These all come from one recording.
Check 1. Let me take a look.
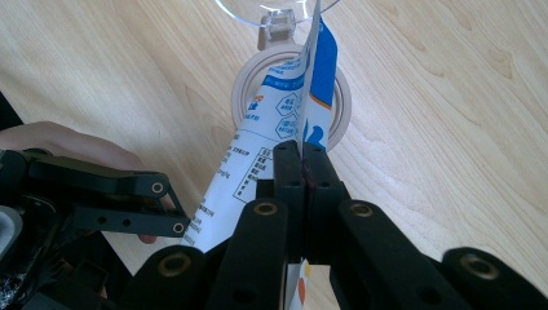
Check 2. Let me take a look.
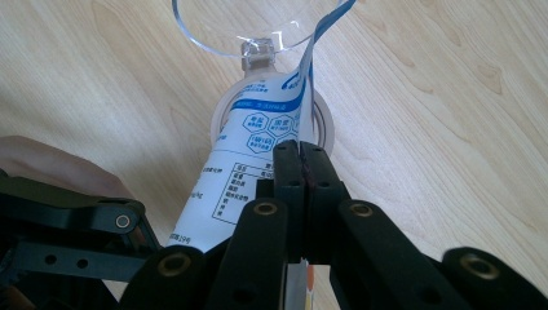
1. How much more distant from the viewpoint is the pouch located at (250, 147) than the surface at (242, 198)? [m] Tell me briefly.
Looks like 0.022 metres.
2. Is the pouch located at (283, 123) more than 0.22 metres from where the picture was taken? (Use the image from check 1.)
Nope.
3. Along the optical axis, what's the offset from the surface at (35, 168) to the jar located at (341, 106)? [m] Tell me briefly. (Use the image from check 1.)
The jar located at (341, 106) is farther by 0.070 metres.
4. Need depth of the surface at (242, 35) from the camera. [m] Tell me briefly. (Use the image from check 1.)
I'd estimate 0.276 metres.
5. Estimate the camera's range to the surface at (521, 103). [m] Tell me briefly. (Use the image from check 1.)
0.295 metres, roughly.
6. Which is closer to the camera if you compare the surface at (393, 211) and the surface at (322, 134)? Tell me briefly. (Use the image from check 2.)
Going with the surface at (322, 134).
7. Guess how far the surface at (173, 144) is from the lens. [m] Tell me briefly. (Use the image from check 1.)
Looks like 0.263 metres.
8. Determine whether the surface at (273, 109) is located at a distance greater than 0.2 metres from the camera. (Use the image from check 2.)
Nope.
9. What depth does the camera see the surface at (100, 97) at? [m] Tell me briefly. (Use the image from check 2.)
Close to 0.259 metres.
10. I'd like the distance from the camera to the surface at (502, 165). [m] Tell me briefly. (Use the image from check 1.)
Estimated at 0.289 metres.
